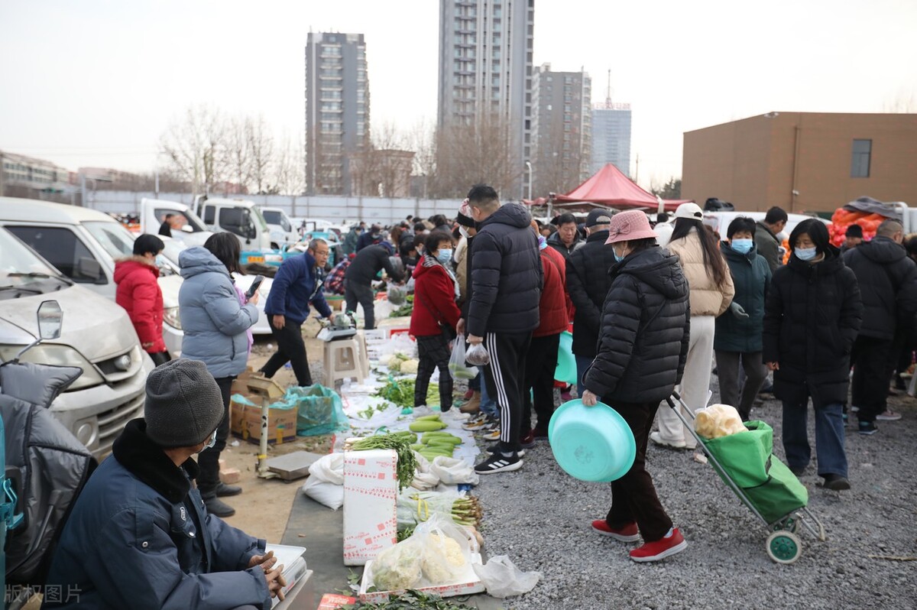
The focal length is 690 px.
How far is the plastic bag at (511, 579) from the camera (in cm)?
391.2
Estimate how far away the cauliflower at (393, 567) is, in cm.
384.0
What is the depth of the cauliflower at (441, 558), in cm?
391.2
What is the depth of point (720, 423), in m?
4.312
